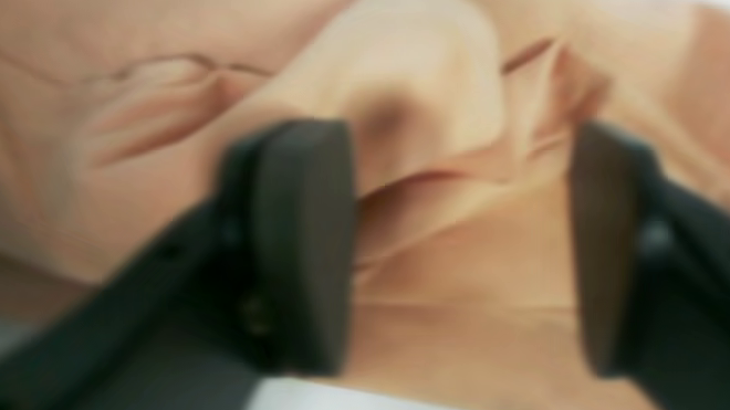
Looking at this photo, what's the depth of the spot at [471, 262]?
Options: 325 millimeters | 1008 millimeters | 572 millimeters | 184 millimeters
Answer: 184 millimeters
Looking at this photo, what's the depth of the spot at [638, 117]?
Options: 174 millimeters | 101 millimeters
Answer: 174 millimeters
Looking at this photo, what's the depth of the spot at [697, 388]?
Options: 21 millimeters | 40 millimeters | 74 millimeters
Answer: 74 millimeters
